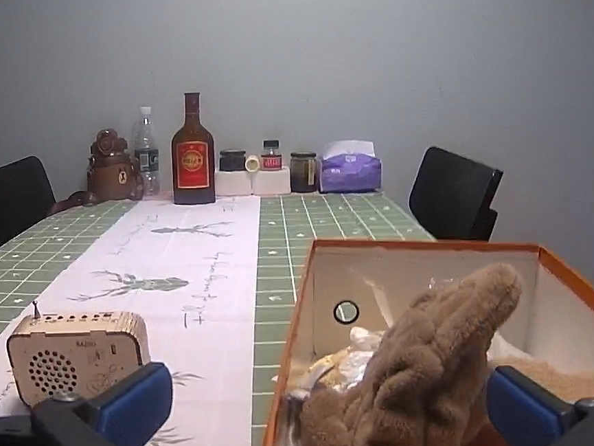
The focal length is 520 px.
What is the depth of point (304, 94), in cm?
128.4
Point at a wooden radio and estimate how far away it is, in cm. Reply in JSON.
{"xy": [79, 355], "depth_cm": 36.1}
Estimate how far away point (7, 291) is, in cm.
60.9
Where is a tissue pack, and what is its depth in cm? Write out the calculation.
Location: (350, 173)
Opposite edges: (320, 166), (382, 166)
Span in the image = 382 - 320 = 62 px
Real span: about 15.2 cm
Distance = focal length * real span / span in the image = 520 * 15.2 / 62 = 127.5 cm
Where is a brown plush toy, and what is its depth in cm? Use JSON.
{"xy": [422, 369], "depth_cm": 20.4}
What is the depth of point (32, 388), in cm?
35.8
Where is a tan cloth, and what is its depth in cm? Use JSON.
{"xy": [580, 383], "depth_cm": 26.3}
